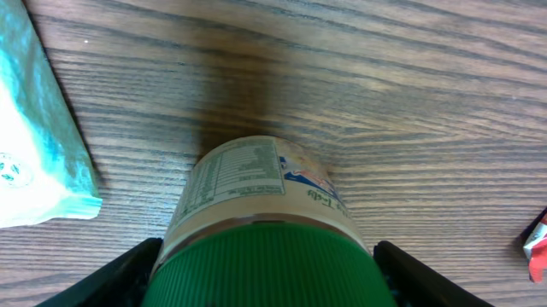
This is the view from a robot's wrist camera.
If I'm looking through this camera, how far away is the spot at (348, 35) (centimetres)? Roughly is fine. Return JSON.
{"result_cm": 11}
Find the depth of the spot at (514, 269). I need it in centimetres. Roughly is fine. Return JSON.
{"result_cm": 17}
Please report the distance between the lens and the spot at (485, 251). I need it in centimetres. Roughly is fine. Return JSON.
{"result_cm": 16}
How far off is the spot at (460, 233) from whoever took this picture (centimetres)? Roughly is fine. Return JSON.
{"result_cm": 15}
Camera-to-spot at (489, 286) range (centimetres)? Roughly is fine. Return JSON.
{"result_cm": 17}
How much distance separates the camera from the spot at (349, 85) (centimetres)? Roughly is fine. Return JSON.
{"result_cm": 11}
